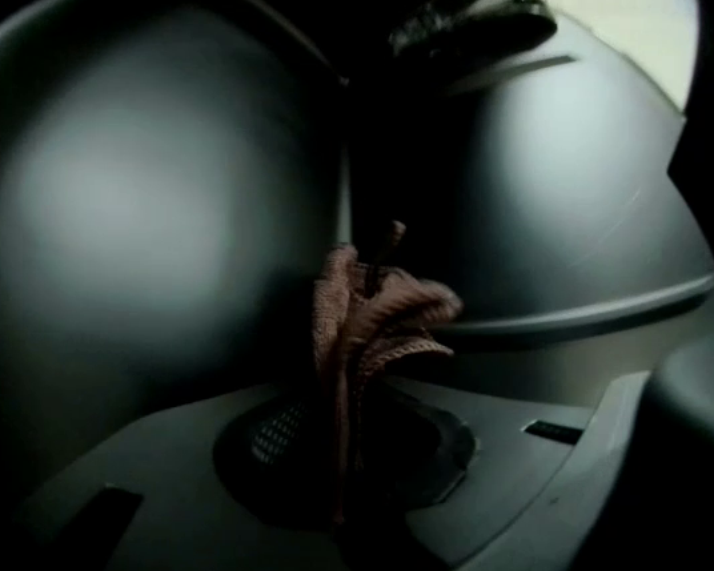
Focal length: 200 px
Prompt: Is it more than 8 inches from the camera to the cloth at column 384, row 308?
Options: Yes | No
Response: No

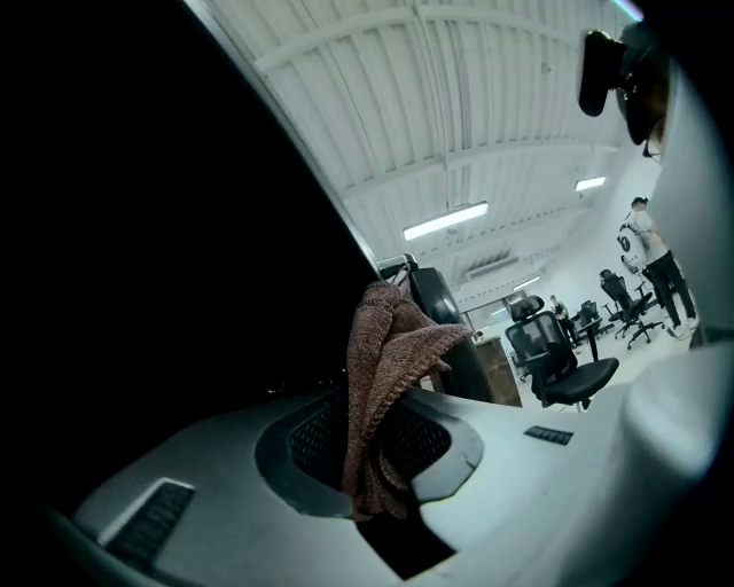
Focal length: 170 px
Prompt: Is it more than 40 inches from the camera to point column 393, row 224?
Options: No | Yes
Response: Yes

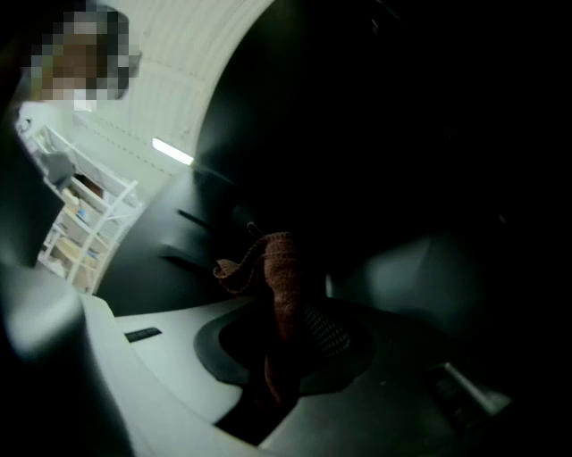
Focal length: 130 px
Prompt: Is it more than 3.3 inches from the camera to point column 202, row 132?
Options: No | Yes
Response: Yes

